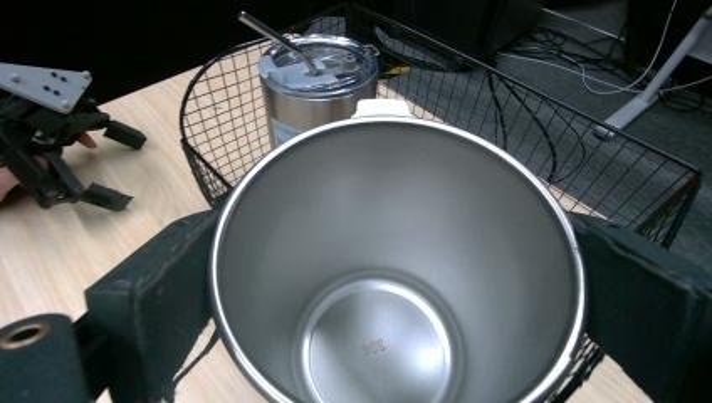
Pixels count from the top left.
Report the depth value at the straw at (279, 37). Measure in cm. Roughly is fine. Spell it out.
Twenty-four centimetres

how far away is the surface at (291, 323) from the camera in this shot
Measure in cm. Roughly is fine. Spell it out.
Eleven centimetres

Does the surface at (178, 89) lie beyond 26 centimetres of the camera? Write 1 for yes and 0 for no.
1

How far does the camera sit from the surface at (657, 158)? Measure in cm. Roughly is fine. Spell it out.
One hundred forty-three centimetres

depth from camera for the surface at (672, 103)
Measure in cm. Roughly is fine. Spell it out.
One hundred sixty-six centimetres

Which one is deeper in the image, the surface at (529, 368) or the surface at (299, 281)?
The surface at (299, 281)

Guess how far the surface at (427, 83) is from the lens. Measure in cm. Roughly is fine. Spell it out.
One hundred sixty-nine centimetres

Estimate, in the real 3D scene, the distance from the surface at (427, 83) to the straw at (279, 37). Measure in cm. Roughly is fine. Spell it out.
One hundred fifty-six centimetres

